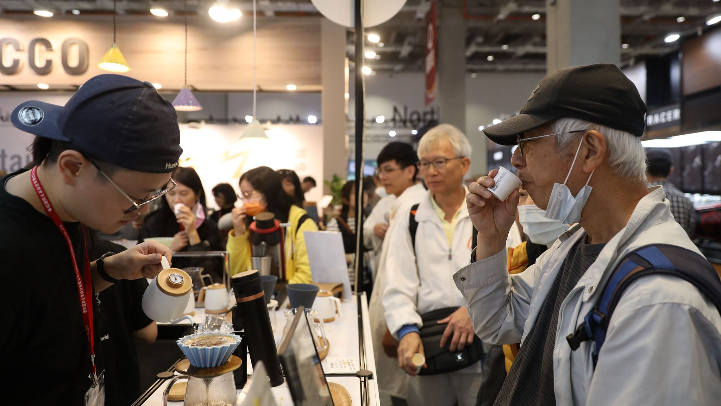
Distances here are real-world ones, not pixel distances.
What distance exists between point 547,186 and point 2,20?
28.8ft

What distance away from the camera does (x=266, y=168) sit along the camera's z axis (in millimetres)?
3430

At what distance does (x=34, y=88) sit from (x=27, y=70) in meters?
0.35

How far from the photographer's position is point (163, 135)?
1.10 meters

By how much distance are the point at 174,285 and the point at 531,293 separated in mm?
1178

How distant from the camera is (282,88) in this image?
754cm

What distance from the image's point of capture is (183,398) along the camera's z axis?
1358mm

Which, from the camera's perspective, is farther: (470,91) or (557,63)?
(470,91)

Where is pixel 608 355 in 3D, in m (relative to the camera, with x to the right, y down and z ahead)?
(0.51, 0.31, 0.94)

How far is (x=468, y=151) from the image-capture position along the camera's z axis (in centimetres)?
269

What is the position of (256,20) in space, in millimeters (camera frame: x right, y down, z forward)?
(-1632, -2874, 7258)

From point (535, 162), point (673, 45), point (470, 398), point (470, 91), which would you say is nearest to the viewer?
point (535, 162)

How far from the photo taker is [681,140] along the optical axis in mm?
5348

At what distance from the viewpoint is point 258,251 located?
281 cm

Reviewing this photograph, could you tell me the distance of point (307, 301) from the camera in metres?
2.04

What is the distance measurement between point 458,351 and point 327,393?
4.46 ft

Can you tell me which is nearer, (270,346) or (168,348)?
(270,346)

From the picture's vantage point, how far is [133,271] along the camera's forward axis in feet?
4.50

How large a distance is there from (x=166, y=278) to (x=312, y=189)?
22.6 feet

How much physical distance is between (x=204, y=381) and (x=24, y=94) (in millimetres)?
8581

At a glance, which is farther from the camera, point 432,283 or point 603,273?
point 432,283

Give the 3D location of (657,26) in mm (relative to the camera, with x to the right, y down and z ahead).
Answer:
(7871, -4685, 12234)

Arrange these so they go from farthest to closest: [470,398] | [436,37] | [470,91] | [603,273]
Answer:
[470,91] > [436,37] > [470,398] > [603,273]
